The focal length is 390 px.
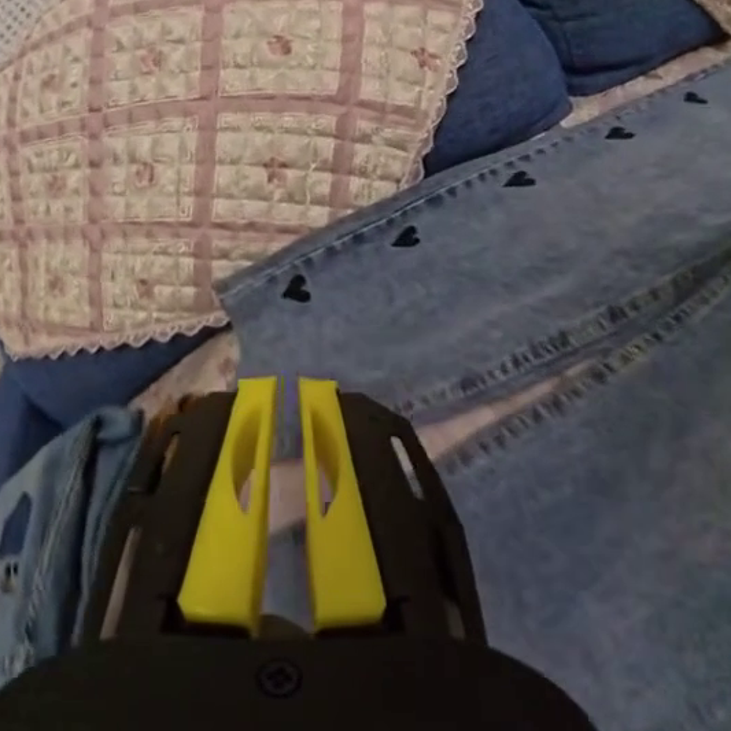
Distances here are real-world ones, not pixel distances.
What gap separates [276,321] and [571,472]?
1.356 feet

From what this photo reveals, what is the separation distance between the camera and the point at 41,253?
470 mm

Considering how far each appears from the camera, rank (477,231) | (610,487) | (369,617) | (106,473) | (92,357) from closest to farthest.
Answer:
(369,617) → (610,487) → (106,473) → (477,231) → (92,357)

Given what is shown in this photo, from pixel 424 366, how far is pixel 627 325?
187mm

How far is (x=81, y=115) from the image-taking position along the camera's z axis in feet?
1.276

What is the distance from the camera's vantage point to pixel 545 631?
20.6 cm

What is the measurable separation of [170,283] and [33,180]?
1.021 ft

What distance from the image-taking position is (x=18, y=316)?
1.655ft

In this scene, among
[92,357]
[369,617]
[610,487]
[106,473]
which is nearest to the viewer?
[369,617]

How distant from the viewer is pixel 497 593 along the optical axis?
0.234 m

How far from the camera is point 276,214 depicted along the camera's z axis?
47.3cm

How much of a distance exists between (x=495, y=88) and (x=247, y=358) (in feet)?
1.670

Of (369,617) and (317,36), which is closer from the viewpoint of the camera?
(369,617)

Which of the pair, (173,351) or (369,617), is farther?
(173,351)

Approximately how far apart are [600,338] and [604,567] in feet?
0.586

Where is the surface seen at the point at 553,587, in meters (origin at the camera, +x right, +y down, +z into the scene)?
(0.133, 0.143, 0.221)

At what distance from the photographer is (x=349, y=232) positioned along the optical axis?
49.7 centimetres

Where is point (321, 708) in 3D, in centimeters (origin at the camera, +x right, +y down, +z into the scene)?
(-0.4, 4.8, 4.1)

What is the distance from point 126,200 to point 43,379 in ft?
1.275

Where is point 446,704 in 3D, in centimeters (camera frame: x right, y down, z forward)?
(1.5, 4.9, 4.4)

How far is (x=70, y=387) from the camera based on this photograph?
0.560 m

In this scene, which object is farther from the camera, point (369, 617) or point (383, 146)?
point (383, 146)

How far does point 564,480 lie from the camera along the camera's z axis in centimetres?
26.0
